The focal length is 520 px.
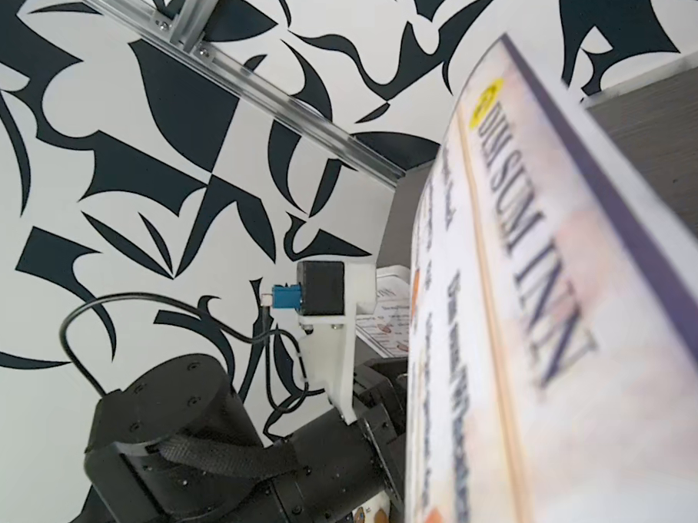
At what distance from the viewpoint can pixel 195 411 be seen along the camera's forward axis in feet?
0.853

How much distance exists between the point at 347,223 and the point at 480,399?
2.855 ft

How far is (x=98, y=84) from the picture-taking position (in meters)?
0.768

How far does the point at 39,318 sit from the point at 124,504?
0.524 metres

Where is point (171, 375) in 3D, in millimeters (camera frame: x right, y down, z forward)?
(-90, 56, 287)

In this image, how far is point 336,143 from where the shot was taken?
0.919 metres

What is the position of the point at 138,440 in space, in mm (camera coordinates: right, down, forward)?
(-95, 78, 256)

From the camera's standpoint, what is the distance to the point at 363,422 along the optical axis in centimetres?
30.4

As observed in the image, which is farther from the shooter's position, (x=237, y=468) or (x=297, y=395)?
(x=297, y=395)

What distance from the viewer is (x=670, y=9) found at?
18.70 inches

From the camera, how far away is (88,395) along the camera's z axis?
73.0cm

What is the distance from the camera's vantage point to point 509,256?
8.4 cm

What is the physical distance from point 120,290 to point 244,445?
545mm

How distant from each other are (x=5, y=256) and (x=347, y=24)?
500 millimetres

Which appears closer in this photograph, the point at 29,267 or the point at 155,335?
the point at 29,267

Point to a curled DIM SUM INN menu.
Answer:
(550,364)

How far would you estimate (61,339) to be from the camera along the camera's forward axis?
698 millimetres

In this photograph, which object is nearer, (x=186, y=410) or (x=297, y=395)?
(x=186, y=410)
